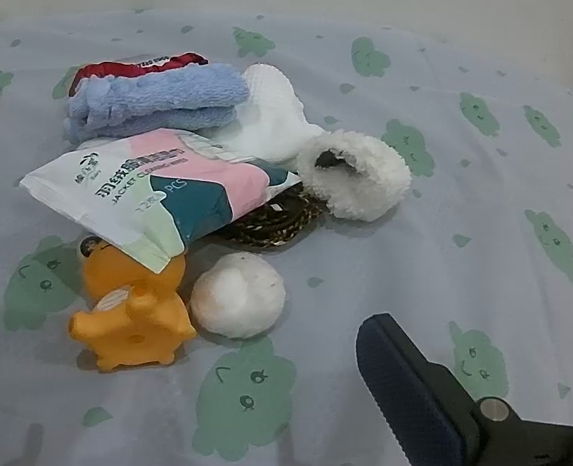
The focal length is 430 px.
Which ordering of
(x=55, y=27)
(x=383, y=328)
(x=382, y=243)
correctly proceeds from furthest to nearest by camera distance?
(x=55, y=27) → (x=382, y=243) → (x=383, y=328)

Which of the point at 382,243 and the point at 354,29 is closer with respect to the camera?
the point at 382,243

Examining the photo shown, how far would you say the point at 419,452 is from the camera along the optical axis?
8.1cm

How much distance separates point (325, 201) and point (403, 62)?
0.259 m

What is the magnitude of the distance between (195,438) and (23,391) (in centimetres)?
8.6

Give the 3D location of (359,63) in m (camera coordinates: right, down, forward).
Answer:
(0.082, -0.170, 0.422)

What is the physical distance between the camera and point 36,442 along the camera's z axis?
157 millimetres

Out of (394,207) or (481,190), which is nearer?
(394,207)

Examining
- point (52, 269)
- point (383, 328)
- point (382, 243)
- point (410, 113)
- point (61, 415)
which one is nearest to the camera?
point (383, 328)

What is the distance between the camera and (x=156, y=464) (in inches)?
6.47

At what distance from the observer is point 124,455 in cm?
16.4

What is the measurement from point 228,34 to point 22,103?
22.4 centimetres

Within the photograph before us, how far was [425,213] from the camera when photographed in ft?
0.954

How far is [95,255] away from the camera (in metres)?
0.190

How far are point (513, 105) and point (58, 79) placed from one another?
479 millimetres

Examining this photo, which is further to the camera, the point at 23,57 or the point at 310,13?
the point at 310,13

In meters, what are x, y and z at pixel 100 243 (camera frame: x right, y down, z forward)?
(-0.089, 0.006, 0.195)

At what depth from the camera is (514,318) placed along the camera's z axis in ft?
0.794

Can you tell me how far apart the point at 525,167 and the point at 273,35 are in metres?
0.291

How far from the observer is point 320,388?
0.203 metres

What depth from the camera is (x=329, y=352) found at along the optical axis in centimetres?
21.6

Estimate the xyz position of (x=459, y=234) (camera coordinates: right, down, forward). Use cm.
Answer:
(12.0, 0.3, 28.2)

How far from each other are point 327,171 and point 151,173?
0.364 feet
